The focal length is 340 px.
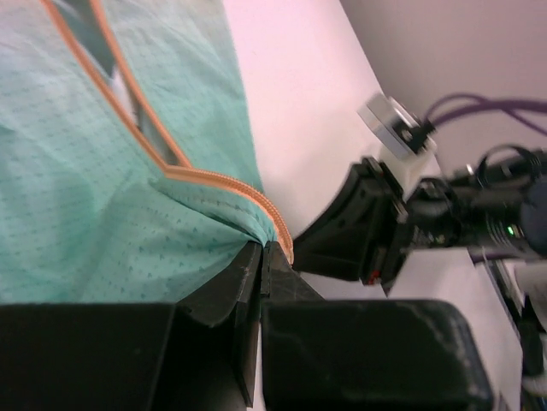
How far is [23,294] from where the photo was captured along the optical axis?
0.606 feet

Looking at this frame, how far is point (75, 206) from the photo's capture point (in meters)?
0.21

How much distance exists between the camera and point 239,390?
0.256 feet

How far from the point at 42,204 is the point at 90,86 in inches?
3.93

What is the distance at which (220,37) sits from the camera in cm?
35.7

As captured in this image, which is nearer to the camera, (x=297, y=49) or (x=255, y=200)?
(x=255, y=200)

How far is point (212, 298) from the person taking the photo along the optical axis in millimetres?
85

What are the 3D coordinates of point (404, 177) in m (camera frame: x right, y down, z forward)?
(0.098, -0.023, 0.268)

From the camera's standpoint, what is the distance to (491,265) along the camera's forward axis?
0.81m

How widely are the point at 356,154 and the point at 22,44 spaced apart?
399 millimetres

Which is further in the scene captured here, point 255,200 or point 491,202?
point 491,202

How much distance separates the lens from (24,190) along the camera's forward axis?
201 millimetres

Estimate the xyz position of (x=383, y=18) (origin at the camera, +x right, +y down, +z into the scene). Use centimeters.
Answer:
(18.6, -33.7, 60.9)

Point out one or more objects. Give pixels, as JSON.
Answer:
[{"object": "purple cable", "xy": [487, 103]}]

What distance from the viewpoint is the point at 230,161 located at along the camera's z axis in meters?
0.33

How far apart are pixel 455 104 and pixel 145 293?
640 millimetres

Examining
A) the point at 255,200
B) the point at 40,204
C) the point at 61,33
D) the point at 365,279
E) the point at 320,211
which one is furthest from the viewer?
the point at 320,211

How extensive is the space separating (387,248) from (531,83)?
0.47 m
